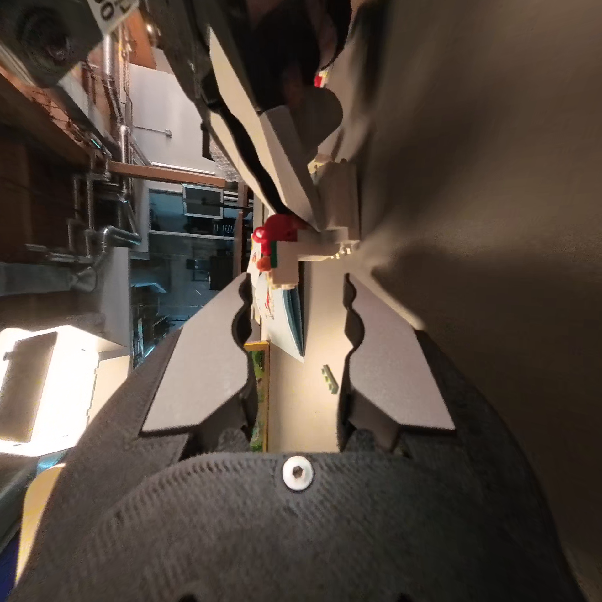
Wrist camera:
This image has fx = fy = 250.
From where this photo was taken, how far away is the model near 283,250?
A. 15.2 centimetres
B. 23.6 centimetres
A
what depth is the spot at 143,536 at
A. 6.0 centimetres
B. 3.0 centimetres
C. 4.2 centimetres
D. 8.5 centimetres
C
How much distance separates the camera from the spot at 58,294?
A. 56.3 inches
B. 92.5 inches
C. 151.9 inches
C
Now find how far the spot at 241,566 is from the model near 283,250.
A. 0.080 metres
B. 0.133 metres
B
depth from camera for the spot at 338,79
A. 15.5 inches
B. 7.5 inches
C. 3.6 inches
B
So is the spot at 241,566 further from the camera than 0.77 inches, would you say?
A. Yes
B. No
A
